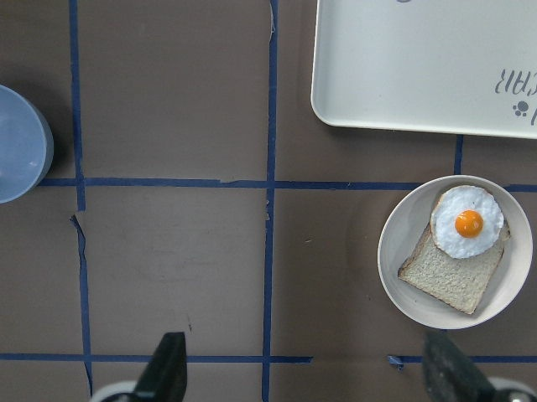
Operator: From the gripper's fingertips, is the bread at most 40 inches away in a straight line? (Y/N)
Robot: Y.
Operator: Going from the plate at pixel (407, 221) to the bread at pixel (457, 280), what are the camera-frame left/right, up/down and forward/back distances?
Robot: 2.5 inches right, 3.0 inches down, 0.1 inches back.
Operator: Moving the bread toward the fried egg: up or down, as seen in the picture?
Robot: Up.
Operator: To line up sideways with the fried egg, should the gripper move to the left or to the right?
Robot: Right.
